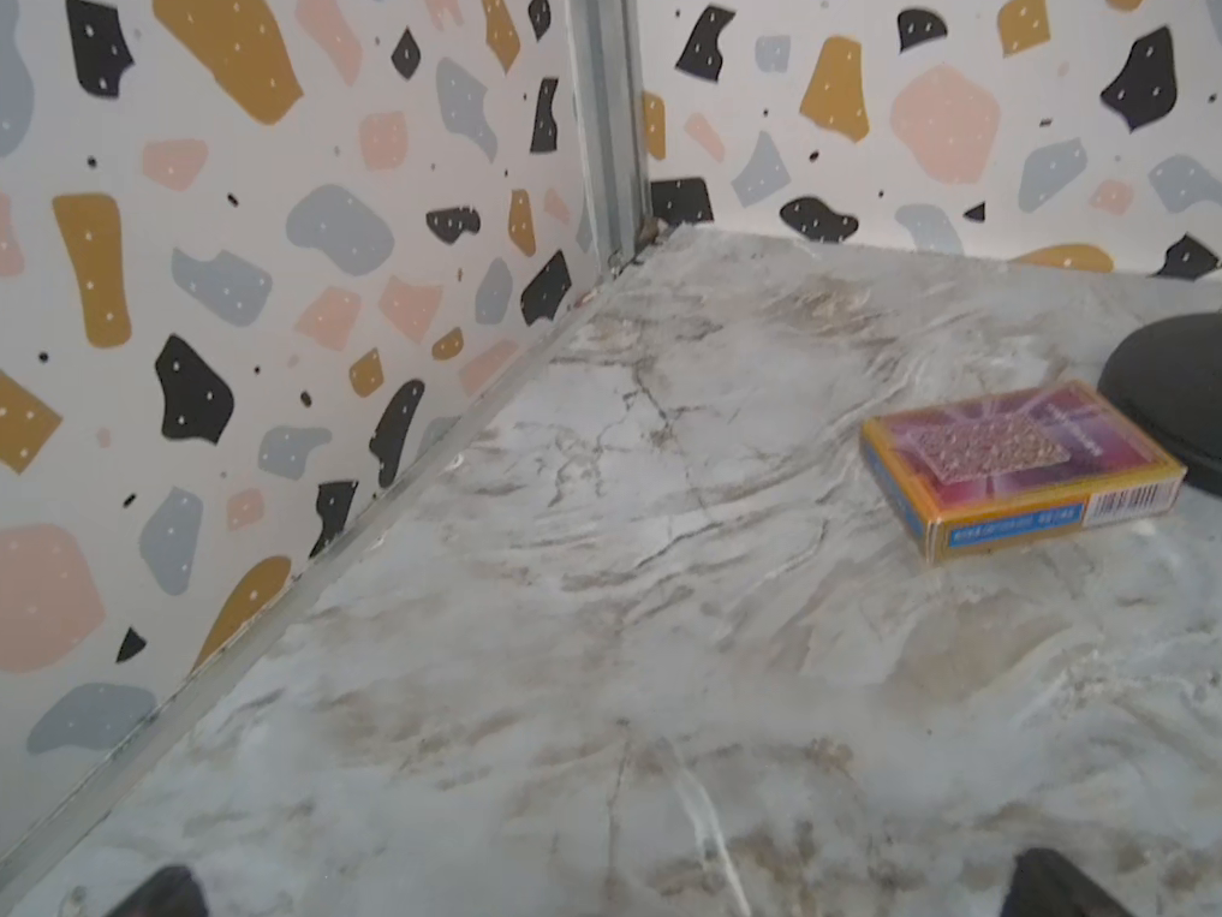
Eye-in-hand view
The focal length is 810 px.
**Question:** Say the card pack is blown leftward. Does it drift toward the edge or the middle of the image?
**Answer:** the middle

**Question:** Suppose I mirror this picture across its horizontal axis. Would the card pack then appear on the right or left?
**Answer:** right

